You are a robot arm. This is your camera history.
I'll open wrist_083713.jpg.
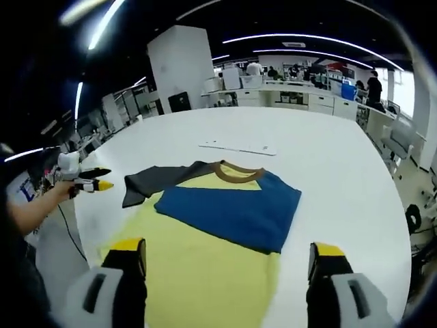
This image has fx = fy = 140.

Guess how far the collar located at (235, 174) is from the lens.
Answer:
37.2 centimetres or so.
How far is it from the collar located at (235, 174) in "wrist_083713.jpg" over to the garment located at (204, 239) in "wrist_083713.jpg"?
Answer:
About 18.7 centimetres apart.
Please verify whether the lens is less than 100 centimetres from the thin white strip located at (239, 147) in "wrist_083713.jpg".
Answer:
yes
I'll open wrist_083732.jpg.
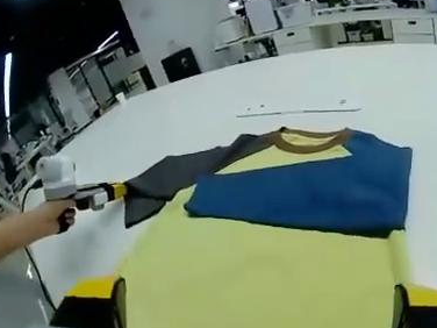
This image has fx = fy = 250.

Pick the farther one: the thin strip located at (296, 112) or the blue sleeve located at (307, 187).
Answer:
The thin strip is further away.
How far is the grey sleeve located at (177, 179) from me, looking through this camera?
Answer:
Depth: 44.7 centimetres.
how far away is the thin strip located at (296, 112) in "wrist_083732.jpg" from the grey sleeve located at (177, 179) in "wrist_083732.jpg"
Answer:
28.5 centimetres or so.
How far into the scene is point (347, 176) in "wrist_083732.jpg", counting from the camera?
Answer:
Point (347, 176) in "wrist_083732.jpg" sits about 28.4 centimetres away.
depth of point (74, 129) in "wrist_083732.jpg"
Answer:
I'd estimate 522.0 centimetres.
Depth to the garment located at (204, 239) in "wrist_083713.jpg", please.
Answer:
Close to 24.3 centimetres.
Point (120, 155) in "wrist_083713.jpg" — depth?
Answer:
Point (120, 155) in "wrist_083713.jpg" sits about 70.2 centimetres away.
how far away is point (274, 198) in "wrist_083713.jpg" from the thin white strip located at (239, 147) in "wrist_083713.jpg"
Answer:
Estimated: 25.6 centimetres.
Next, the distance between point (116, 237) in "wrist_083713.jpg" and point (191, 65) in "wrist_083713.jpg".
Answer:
About 317.7 centimetres.
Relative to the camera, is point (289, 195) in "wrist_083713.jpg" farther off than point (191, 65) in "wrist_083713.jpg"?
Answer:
no
